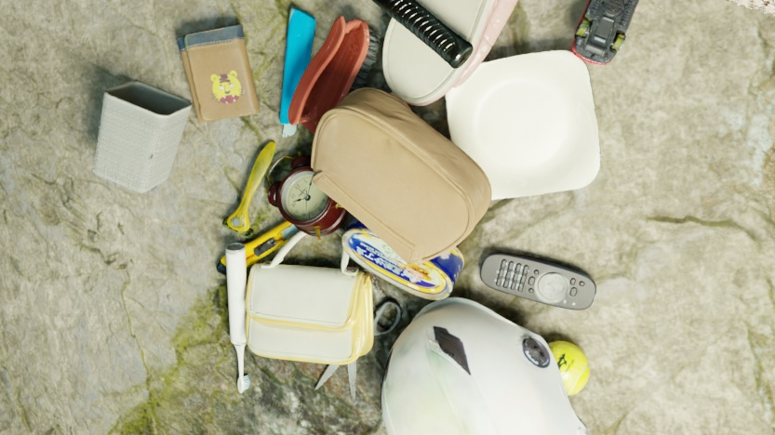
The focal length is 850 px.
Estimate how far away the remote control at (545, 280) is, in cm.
102.7
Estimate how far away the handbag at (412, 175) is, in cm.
95.8
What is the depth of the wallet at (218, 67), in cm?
107.5
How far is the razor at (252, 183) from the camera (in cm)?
110.2
